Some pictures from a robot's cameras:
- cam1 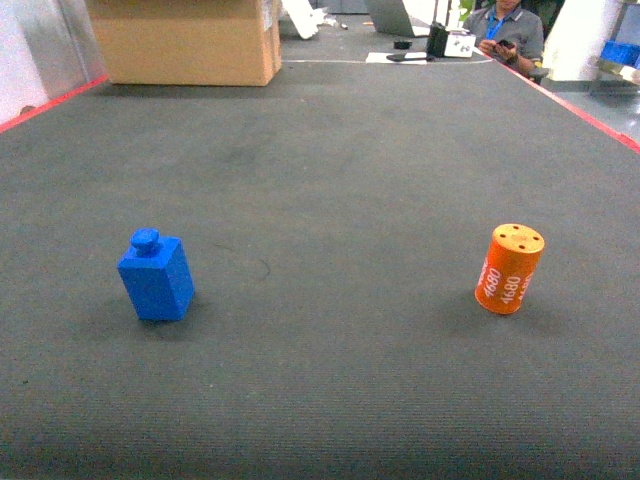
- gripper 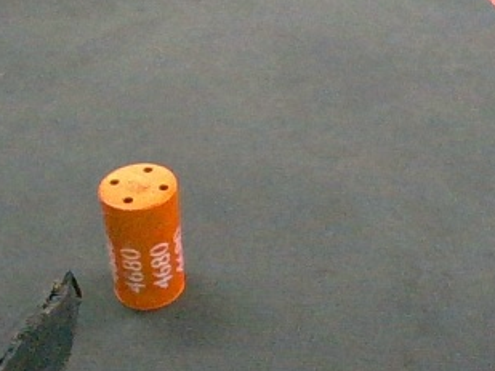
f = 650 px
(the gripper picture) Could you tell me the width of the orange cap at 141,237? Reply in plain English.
Something like 43 mm.
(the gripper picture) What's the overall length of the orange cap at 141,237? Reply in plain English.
About 92 mm.
